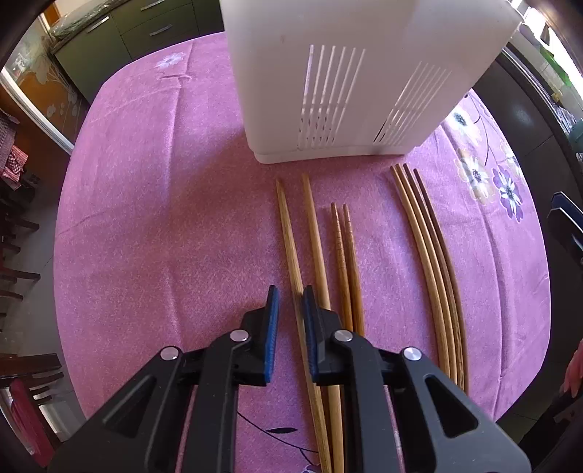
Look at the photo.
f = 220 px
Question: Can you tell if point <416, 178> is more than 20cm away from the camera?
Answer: No.

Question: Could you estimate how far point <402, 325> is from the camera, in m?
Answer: 0.131m.

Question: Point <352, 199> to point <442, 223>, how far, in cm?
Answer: 8.0cm.

